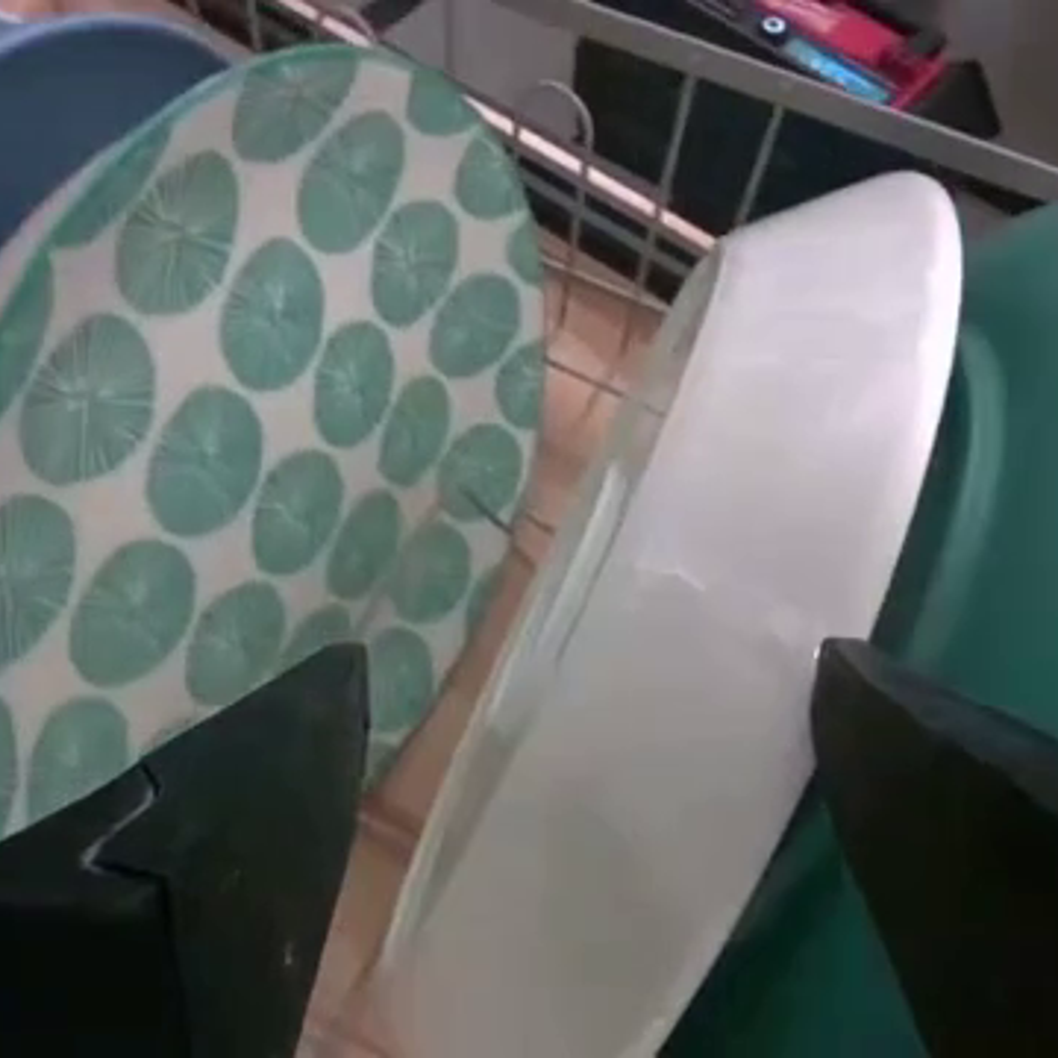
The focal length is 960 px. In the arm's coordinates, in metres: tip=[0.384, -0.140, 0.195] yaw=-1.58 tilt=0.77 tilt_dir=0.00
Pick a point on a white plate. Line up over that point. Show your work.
White plate: pixel (692, 636)
Spot straight below the gripper: (624, 705)
Gap right in the image ≈ 0.008 m
Gap up in the image ≈ 0.008 m
Image right, in the arm's axes = (cos(yaw), sin(yaw)) = (cos(-1.58), sin(-1.58)) = (-0.009, -1.000)
Image up, in the arm's axes = (-sin(yaw), cos(yaw)) = (1.000, -0.009)
Move = gap right × image right + gap up × image up = 0.008 × (-0.009, -1.000) + 0.008 × (1.000, -0.009) = (0.008, -0.008) m
New position = tip + move = (0.384, -0.140) + (0.008, -0.008) = (0.392, -0.148) m
Distance to move = √(0.008² + (-0.008)²) = 0.011 m
Lined up before moving (within 0.02 m)? 0.011 < 0.02, so yes
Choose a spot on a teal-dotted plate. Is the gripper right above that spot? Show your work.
Teal-dotted plate: pixel (230, 442)
Spot straight below the gripper: (624, 705)
Gap right in the image ≈ -0.079 m
Gap up in the image ≈ 0.074 m
Image right, in the arm's axes = (cos(yaw), sin(yaw)) = (cos(-1.58), sin(-1.58)) = (-0.009, -1.000)
Image up, in the arm's axes = (-sin(yaw), cos(yaw)) = (1.000, -0.009)
Move = gap right × image right + gap up × image up = -0.079 × (-0.009, -1.000) + 0.074 × (1.000, -0.009) = (0.075, 0.078) m
New position = tip + move = (0.384, -0.140) + (0.075, 0.078) = (0.459, -0.062) m
Distance to move = √(0.075² + 0.078²) = 0.108 m
Lined up (within 0.02 m)? 0.108 ≥ 0.02, so no
